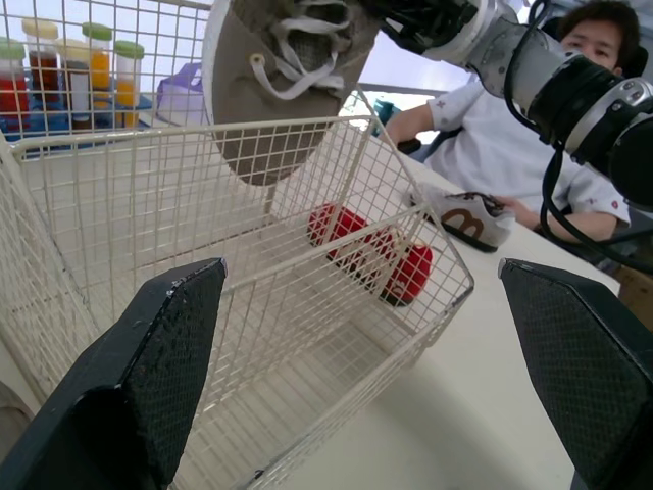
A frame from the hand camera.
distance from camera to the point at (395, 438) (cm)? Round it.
about 30 cm
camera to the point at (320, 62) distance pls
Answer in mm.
about 265 mm
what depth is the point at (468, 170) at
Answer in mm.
about 1006 mm
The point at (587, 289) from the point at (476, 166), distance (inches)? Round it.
about 39 in
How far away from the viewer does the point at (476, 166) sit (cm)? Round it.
about 100 cm
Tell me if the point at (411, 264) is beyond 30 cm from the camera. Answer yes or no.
yes
